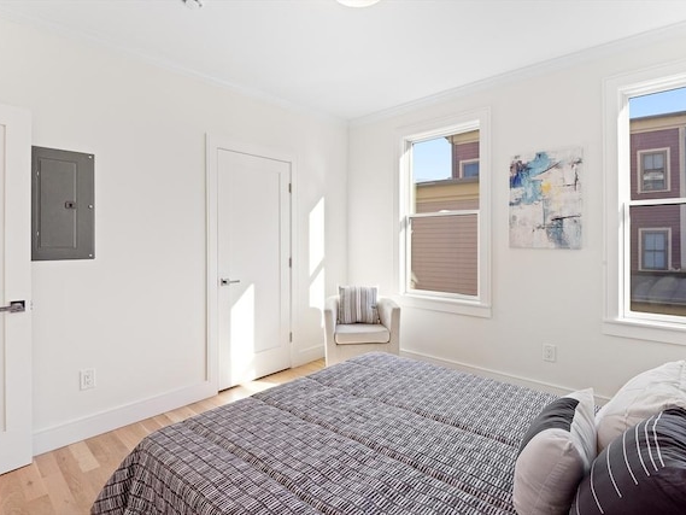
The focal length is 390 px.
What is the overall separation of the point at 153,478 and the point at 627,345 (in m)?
2.99

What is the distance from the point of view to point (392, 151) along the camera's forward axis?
4.06 metres

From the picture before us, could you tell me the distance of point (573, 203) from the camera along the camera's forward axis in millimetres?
2927

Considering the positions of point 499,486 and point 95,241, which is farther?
point 95,241

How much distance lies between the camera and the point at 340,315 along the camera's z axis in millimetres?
3740

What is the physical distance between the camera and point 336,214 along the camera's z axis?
434 centimetres

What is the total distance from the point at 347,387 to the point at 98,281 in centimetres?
184

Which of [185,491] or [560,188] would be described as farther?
[560,188]

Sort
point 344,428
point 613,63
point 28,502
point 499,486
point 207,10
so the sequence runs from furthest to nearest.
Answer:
1. point 613,63
2. point 207,10
3. point 28,502
4. point 344,428
5. point 499,486

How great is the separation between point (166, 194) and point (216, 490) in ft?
7.64

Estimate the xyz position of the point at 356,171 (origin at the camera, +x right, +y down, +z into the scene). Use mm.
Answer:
(146, -955, 4388)

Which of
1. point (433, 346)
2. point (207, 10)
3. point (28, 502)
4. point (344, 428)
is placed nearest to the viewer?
point (344, 428)

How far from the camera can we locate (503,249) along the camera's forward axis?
3322mm

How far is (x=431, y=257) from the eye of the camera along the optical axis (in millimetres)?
3944

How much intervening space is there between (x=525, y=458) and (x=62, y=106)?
3.00m

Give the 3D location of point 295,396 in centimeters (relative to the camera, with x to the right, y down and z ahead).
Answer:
(-21, 63, 179)

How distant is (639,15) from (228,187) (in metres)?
3.02

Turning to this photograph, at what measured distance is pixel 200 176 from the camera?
3.11 metres

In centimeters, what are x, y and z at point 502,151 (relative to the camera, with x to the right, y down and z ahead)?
(133, -89, 330)

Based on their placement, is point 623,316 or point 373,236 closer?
point 623,316

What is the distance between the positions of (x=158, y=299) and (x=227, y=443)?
184 cm

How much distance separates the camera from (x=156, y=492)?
124cm

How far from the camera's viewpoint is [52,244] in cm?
238
